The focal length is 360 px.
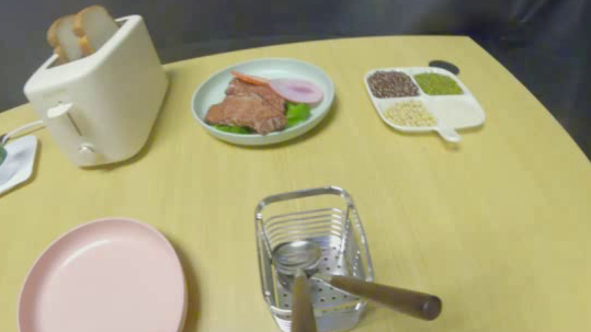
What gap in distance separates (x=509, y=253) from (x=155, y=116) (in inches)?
21.02

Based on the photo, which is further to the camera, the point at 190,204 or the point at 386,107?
the point at 386,107

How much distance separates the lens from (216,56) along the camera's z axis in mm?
701

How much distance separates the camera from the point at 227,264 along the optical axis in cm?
35.0

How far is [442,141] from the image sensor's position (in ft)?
1.533

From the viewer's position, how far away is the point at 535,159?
435mm

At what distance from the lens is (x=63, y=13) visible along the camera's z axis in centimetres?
61.2

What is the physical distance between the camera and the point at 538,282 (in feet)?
0.985

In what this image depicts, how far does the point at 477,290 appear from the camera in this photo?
0.304m

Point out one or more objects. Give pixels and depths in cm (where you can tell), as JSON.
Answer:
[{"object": "toaster", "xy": [99, 93], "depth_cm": 38.7}, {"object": "wire cutlery holder", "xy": [314, 258]}, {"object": "fork", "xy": [383, 296], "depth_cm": 17.5}, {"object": "pink plate", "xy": [102, 298], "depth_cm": 31.5}]

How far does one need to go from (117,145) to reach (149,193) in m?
0.094

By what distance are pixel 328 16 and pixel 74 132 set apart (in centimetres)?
56.3

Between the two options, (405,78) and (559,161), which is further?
(405,78)

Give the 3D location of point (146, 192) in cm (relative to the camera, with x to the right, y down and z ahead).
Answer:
(-19.2, 3.5, 43.4)

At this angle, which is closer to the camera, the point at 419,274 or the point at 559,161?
the point at 419,274

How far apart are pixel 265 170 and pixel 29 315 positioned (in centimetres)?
35.0

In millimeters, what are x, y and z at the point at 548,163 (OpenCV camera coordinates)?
(367, -19, 427)

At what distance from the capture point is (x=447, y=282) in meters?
0.315
